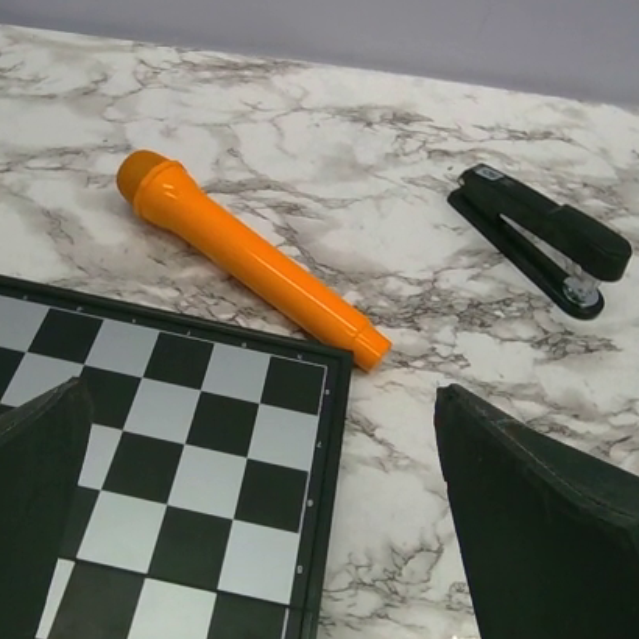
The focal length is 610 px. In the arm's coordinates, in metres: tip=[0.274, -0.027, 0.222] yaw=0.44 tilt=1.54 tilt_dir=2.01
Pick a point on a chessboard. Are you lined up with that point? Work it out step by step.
Chessboard: pixel (158, 455)
Spot straight below the gripper: (229, 597)
Error right in the image ~ -0.044 m
Error up in the image ~ 0.071 m
Image right, in the arm's axes = (cos(yaw), sin(yaw)) = (cos(0.44), sin(0.44)) = (0.905, 0.426)
Image up, in the arm's axes = (-sin(yaw), cos(yaw)) = (-0.426, 0.905)
Move = error right * image right + error up * image up = -0.044 * (0.905, 0.426) + 0.071 * (-0.426, 0.905) = (-0.070, 0.046) m
Goal = tip + move = (0.274, -0.027) + (-0.070, 0.046) = (0.204, 0.019) m
Distance to move = sqrt((-0.070)**2 + 0.046**2) = 0.084 m
Lined up (within 0.02 m)? 0.084 >= 0.02, so no
